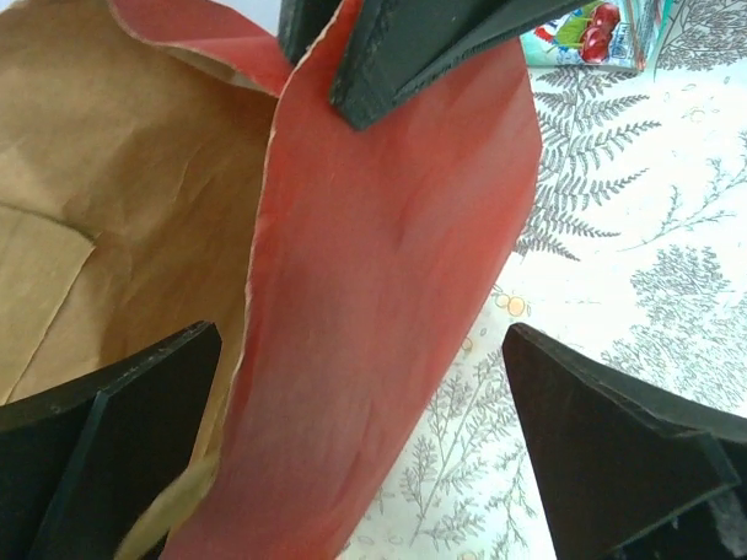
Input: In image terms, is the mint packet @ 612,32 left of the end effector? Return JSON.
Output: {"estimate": false}
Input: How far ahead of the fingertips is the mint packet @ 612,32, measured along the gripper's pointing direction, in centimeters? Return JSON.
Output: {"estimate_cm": 22.1}
